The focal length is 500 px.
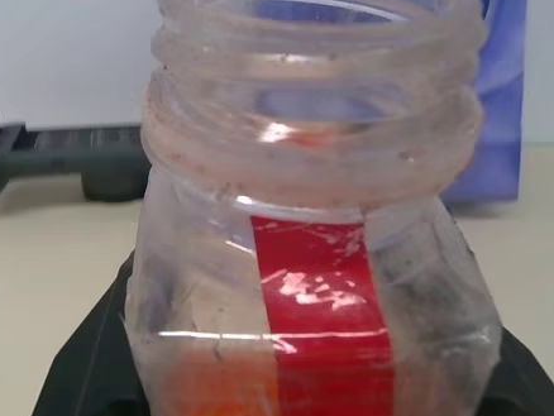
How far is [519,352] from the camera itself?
0.236ft

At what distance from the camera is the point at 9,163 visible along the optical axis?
408 millimetres

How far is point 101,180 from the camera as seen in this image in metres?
0.44

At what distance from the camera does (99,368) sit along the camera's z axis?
6.1 cm

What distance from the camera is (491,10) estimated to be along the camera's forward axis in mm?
464

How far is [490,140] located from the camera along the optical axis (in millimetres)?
451
